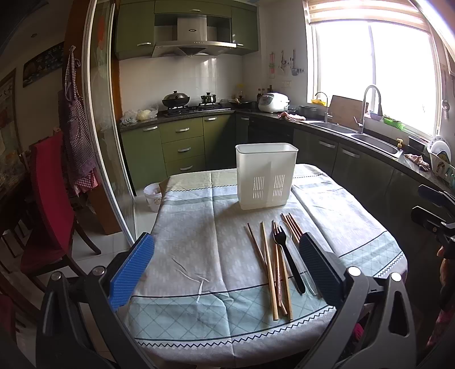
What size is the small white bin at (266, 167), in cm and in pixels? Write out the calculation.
True span ≈ 16.3 cm
Edge pixels: (266, 143), (268, 206)
Span in the image = sqrt((268 - 266)^2 + (206 - 143)^2) = 63 px
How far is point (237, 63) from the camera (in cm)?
211.6
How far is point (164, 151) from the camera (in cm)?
173.4
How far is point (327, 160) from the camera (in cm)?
102.3
